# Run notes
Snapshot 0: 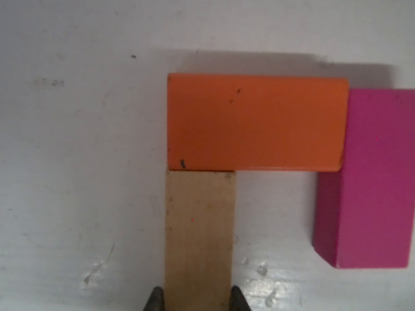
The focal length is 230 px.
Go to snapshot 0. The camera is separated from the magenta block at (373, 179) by 8 centimetres.
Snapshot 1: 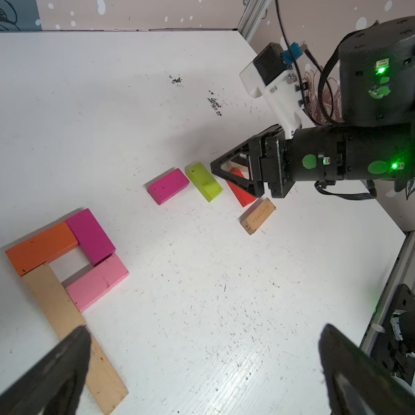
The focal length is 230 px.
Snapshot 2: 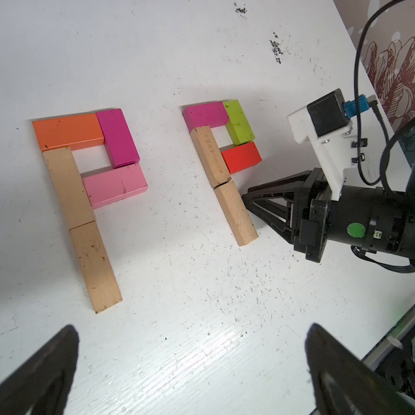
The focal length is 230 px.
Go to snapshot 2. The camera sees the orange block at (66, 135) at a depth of 23 centimetres.
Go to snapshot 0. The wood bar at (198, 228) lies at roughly 8 centimetres from the camera.
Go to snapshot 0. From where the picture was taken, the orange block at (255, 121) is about 8 centimetres away.
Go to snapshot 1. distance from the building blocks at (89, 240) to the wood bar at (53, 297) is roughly 6 centimetres
